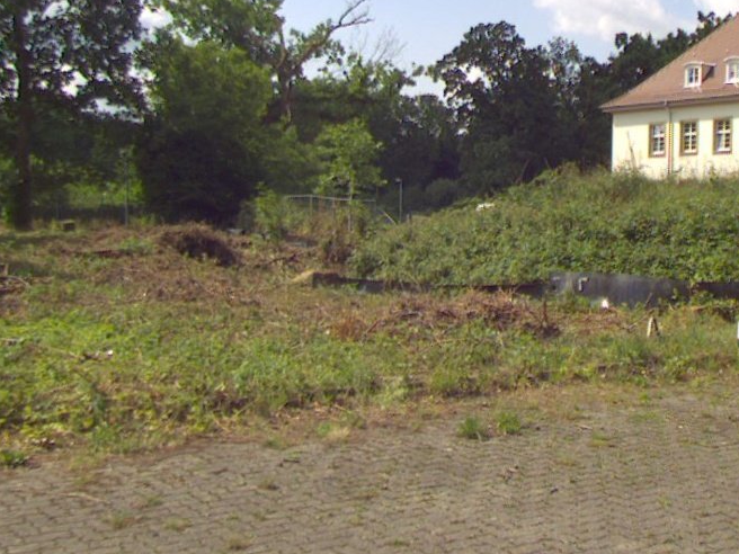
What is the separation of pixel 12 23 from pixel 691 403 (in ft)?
160

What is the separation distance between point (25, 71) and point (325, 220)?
69.6 ft

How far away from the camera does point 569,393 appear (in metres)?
9.64

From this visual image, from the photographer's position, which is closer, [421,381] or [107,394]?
[107,394]

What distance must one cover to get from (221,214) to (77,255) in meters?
27.9

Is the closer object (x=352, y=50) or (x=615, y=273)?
(x=615, y=273)

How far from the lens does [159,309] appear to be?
1876cm

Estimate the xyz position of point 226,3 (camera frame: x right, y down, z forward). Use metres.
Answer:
(-9.23, -17.20, 72.79)

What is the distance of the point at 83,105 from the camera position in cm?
6032

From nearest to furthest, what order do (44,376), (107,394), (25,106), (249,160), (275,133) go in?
1. (107,394)
2. (44,376)
3. (25,106)
4. (249,160)
5. (275,133)

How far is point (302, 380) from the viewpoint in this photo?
9.02m

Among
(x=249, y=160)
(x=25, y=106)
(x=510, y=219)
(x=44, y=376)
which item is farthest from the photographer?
(x=249, y=160)

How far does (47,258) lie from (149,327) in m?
17.1

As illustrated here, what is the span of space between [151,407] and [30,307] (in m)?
12.5

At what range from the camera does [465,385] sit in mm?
9639

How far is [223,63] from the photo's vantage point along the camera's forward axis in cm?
5786

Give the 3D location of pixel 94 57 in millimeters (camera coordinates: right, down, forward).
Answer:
(-13893, -10709, 56835)

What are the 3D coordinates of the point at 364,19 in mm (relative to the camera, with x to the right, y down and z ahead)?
(-272, -16936, 75925)

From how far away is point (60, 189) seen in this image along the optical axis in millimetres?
65335

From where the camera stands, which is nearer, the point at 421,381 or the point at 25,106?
the point at 421,381

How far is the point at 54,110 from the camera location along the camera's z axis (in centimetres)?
5929

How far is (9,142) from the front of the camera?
56.0 metres

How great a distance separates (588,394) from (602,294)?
11.9 metres
